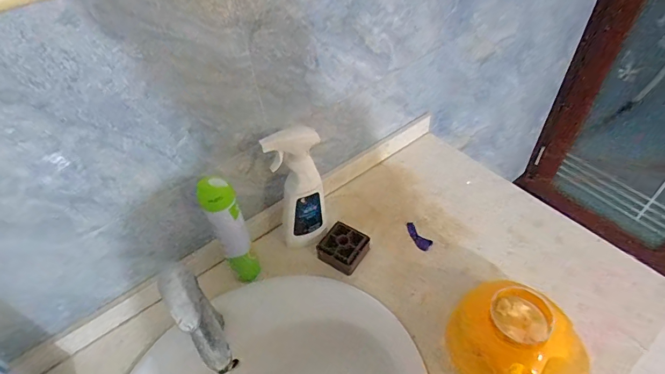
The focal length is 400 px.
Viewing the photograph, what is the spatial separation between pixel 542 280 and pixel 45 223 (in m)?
0.799

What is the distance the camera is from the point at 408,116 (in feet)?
3.308

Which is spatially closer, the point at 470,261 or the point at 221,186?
the point at 221,186

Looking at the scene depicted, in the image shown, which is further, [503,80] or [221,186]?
[503,80]

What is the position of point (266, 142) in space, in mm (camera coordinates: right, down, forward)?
(-101, -68, 605)

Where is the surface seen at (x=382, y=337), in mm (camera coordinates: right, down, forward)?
(83, 248, 654)

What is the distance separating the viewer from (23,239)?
0.520 m

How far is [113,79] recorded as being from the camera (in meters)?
0.479

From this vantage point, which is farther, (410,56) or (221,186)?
(410,56)

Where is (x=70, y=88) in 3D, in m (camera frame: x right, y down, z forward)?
(-0.301, -0.113, 0.456)

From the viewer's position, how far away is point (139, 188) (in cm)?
59.4

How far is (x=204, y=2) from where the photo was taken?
0.503 meters

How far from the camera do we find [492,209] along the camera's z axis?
85.6cm

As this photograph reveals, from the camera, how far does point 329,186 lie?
0.890m

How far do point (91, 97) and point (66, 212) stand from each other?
0.168 metres

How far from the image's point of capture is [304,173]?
2.192ft

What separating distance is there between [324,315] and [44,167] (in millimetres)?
461

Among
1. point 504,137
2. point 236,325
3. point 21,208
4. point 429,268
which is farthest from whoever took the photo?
point 504,137

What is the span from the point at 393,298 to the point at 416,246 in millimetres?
133

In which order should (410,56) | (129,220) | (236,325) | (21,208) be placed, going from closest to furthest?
(21,208) < (129,220) < (236,325) < (410,56)

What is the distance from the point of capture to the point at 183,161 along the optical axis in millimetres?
615

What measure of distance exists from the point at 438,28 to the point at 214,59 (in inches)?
22.83

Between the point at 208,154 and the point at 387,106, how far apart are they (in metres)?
0.452
